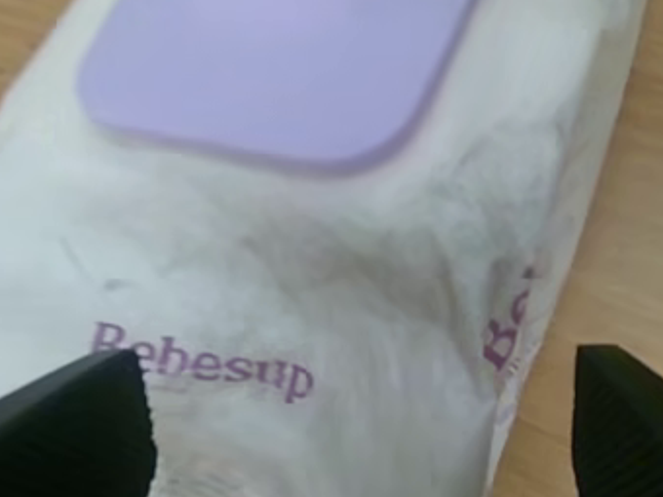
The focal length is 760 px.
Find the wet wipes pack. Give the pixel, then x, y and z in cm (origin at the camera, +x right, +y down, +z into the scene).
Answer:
(390, 248), at (1.0, 0.0, 12.4)

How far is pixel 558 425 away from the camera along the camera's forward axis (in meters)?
0.170

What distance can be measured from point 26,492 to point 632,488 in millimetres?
70

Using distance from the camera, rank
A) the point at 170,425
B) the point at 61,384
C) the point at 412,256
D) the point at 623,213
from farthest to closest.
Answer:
the point at 623,213
the point at 170,425
the point at 412,256
the point at 61,384

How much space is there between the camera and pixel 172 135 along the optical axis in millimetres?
134

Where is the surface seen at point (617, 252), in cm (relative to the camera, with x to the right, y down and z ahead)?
(7.3, 0.1, 18.5)

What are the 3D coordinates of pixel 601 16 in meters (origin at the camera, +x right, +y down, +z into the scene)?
(0.051, -0.044, 0.137)

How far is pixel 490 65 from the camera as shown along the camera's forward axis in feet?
0.428

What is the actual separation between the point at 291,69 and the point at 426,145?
2.7 cm

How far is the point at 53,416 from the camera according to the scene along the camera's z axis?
0.096 metres

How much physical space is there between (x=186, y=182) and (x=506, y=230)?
57 mm

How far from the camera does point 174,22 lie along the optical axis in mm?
144

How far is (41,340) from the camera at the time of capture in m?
0.151

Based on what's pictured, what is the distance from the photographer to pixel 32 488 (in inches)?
3.59

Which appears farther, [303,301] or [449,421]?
[303,301]

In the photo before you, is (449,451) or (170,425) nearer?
(449,451)

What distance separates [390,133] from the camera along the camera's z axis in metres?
0.123

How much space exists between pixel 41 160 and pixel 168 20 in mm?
36
